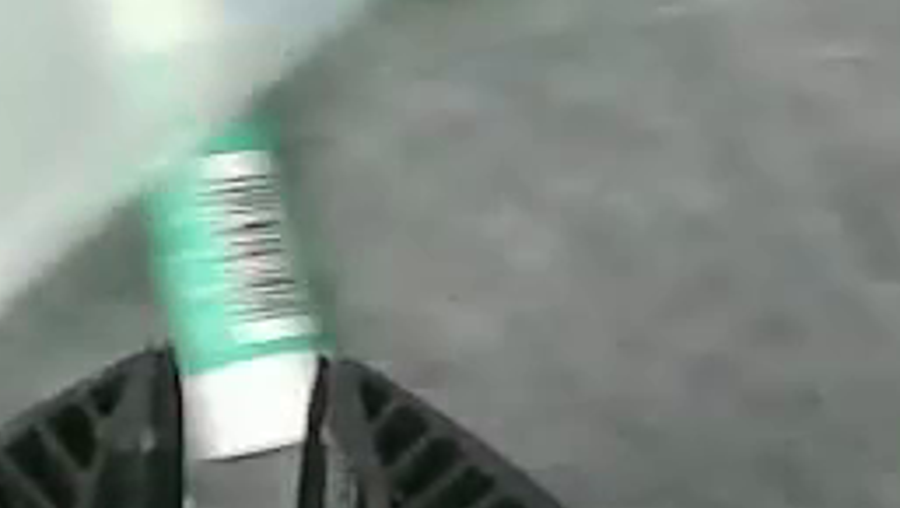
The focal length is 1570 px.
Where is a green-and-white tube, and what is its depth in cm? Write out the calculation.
Pixel: (222, 261)
Edges: (206, 156), (272, 450)
Apparent span = sqrt((272 - 206)^2 + (450 - 156)^2) = 301 px
Real span: about 4.7 cm
Distance from the camera = focal length * real span / apparent span = 1570 * 4.7 / 301 = 24.5 cm
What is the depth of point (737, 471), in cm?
24.9
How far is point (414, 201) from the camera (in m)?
0.256
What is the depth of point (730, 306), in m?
0.258
